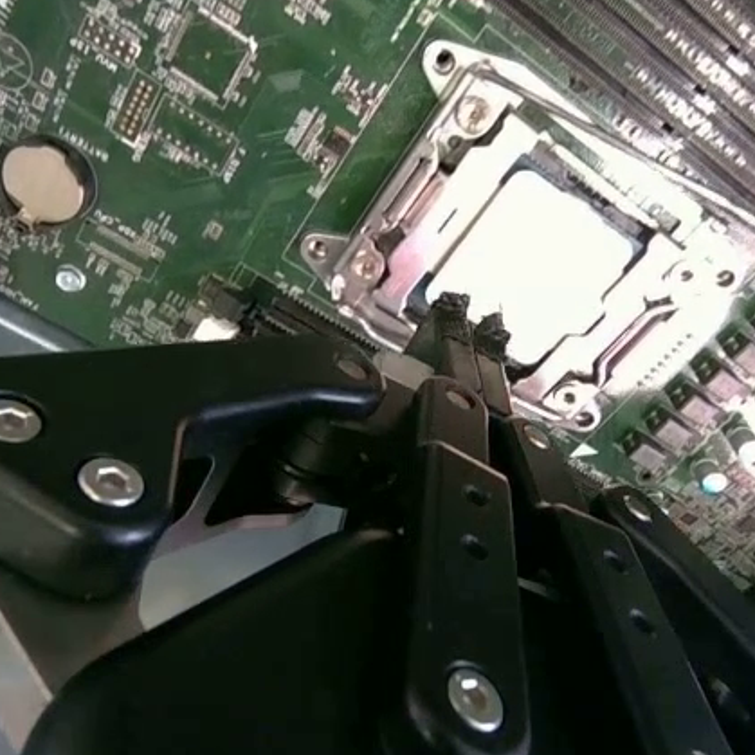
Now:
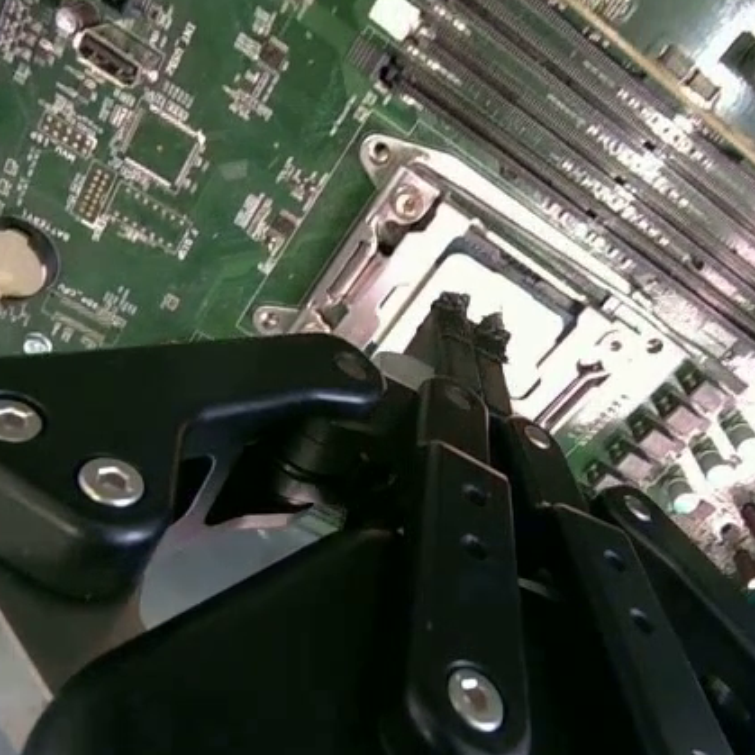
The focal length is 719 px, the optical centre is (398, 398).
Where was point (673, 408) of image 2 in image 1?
[741, 346]
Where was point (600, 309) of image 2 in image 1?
[671, 235]
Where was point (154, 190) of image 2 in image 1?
[200, 103]
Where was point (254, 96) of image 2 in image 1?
out of view
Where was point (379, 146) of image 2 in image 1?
[443, 55]
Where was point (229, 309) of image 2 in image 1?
[276, 237]
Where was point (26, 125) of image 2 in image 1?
[66, 30]
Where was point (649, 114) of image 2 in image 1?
[733, 17]
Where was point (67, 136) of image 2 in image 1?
[109, 42]
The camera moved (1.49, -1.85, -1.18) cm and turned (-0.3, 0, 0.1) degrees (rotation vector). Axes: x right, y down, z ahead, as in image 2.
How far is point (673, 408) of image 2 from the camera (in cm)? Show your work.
Same point in image 1: (741, 346)
Lens distortion: small
Without the rotation = (741, 346) rotated by (0.3, 0, -0.1) degrees = (741, 342)
Disparity in x = 741 - 673 = 68 px
Pixels from centre = 741 - 398 = 343 px
Depth = (focal length × move right - pixels from centre × move ahead) / disparity = (719 × 1.49 - 343 × (-1.18)) / 68 = (1071.31 - (-404.74)) / 68 = 1476.05 / 68 = 21.7 cm
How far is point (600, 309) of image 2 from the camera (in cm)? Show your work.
Same point in image 1: (671, 235)
Lens distortion: small
Without the rotation = (671, 235) rotated by (0.3, 0, -0.1) degrees = (671, 231)
Disparity in y = 231 - 309 = -78 px
Pixels from centre = 231 - 398 = -167 px
Depth = (focal length × move down - pixels from centre × move ahead) / disparity = (719 × (-1.85) - (-167) × (-1.18)) / (-78) = (-1330.15 - 197.06) / (-78) = -1527.21 / (-78) = 19.6 cm
